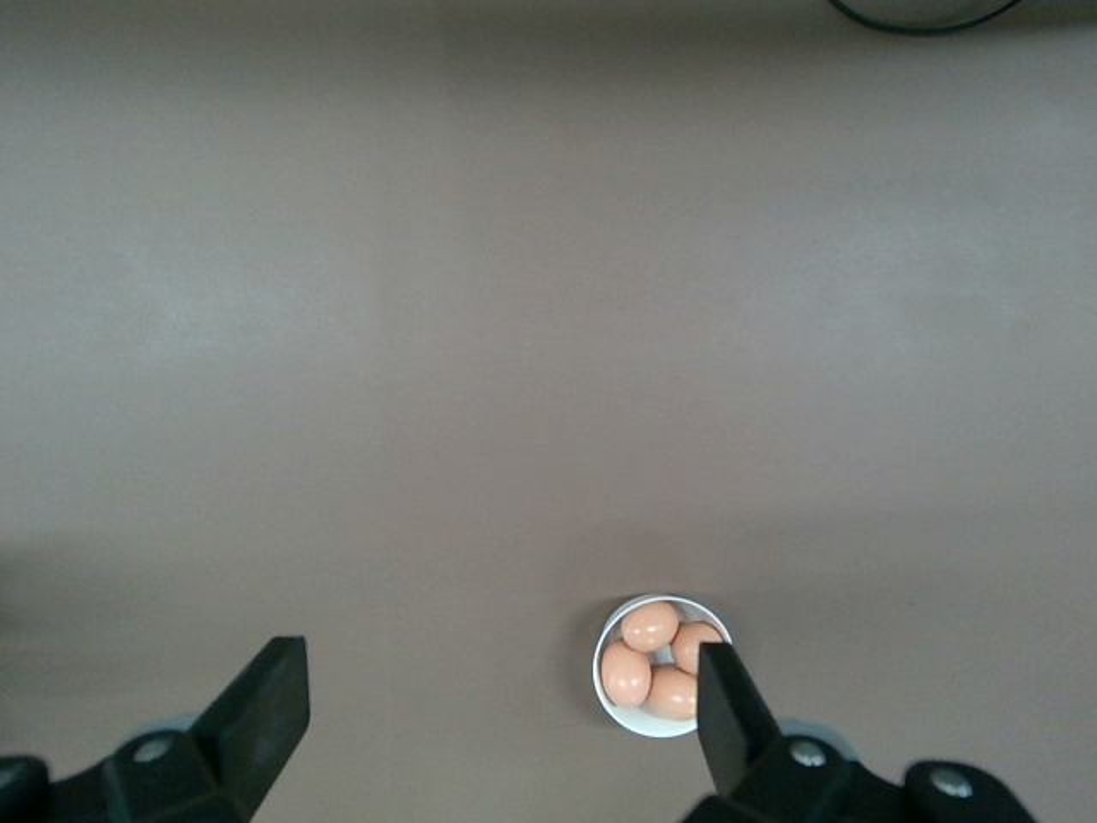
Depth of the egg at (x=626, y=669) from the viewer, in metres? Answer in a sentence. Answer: The egg at (x=626, y=669) sits 0.536 metres from the camera.
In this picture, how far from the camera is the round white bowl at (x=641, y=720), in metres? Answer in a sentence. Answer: In this image, the depth of the round white bowl at (x=641, y=720) is roughly 0.541 metres.
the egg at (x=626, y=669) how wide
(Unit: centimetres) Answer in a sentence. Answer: The width of the egg at (x=626, y=669) is 4.1 centimetres.
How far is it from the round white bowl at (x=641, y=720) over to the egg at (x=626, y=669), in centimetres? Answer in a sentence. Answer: Between the round white bowl at (x=641, y=720) and the egg at (x=626, y=669), the distance is 4.7 centimetres.
